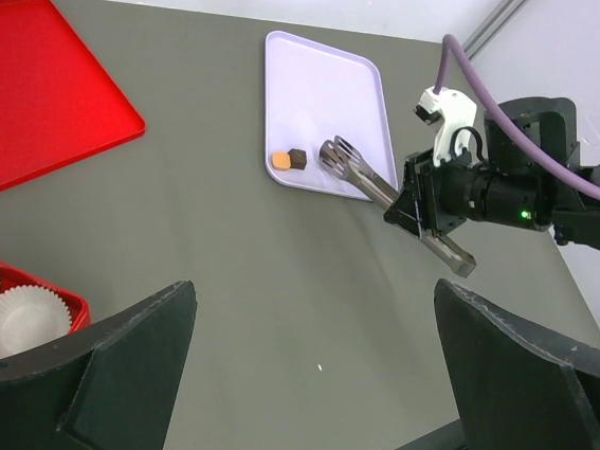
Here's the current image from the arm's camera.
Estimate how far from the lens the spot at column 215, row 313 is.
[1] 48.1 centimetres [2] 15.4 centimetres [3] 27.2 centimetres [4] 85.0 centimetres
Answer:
[1] 48.1 centimetres
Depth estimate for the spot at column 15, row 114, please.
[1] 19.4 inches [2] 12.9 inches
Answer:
[1] 19.4 inches
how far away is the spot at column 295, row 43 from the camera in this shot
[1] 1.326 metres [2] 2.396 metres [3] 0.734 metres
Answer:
[3] 0.734 metres
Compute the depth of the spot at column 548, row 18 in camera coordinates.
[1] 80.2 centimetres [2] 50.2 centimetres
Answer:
[1] 80.2 centimetres
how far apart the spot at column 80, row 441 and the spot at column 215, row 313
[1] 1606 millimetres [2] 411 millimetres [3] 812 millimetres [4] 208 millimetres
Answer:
[2] 411 millimetres
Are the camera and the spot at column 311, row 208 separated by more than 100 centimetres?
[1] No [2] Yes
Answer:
[1] No
